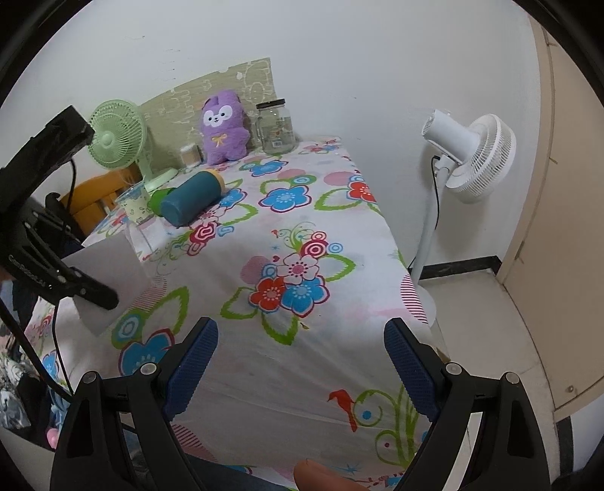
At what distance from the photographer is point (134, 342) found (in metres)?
0.180

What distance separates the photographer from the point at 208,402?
13.4 cm

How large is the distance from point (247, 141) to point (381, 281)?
0.569 m

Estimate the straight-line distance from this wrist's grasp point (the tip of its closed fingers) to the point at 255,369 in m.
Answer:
0.060

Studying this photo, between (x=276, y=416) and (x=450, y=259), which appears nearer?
(x=276, y=416)

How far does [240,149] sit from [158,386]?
0.630 metres

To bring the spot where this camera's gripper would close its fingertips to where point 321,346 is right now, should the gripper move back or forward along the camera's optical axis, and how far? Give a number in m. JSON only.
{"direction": "forward", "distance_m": 0.030}

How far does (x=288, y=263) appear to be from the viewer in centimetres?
23.1

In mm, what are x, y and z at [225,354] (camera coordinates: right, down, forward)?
(-58, 76, 164)

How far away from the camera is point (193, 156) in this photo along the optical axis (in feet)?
2.089

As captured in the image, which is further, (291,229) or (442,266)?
(442,266)

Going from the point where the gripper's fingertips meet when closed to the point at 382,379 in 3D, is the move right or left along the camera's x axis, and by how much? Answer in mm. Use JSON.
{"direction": "right", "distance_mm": 53}

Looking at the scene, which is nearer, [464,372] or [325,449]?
[464,372]

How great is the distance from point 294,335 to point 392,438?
104 mm

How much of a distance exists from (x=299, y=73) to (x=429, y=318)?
3.430 ft

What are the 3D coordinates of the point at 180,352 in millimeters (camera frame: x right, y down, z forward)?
(-48, 38, 80)

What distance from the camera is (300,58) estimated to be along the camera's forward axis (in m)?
0.481

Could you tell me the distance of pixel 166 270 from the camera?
26.0 cm

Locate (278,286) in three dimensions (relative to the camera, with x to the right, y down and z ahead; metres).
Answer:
(-0.019, 0.026, 0.210)

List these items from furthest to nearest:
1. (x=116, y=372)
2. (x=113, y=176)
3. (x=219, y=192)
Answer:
(x=113, y=176) → (x=219, y=192) → (x=116, y=372)

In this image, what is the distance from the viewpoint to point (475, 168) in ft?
1.388

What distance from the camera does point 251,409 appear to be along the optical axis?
0.424 ft

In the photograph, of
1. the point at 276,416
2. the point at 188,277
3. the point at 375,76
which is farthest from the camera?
the point at 375,76

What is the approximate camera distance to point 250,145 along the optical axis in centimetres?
62.9

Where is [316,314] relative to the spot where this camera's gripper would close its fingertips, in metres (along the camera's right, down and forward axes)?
(0.012, 0.008, 0.053)

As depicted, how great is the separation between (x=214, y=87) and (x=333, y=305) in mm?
710

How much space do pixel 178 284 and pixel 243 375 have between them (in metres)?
0.140
